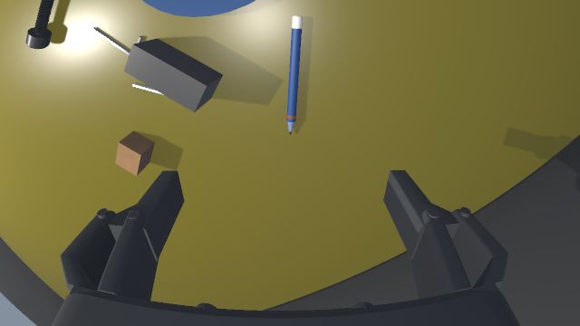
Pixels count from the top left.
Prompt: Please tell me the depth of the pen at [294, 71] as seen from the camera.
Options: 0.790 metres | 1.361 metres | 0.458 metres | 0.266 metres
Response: 0.266 metres

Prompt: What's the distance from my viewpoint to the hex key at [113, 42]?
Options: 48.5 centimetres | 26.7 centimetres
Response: 26.7 centimetres

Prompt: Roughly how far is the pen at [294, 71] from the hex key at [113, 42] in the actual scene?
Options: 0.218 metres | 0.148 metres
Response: 0.218 metres

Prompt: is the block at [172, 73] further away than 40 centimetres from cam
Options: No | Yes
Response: No

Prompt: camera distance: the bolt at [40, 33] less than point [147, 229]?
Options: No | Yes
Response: No

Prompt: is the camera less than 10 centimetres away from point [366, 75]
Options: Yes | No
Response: No

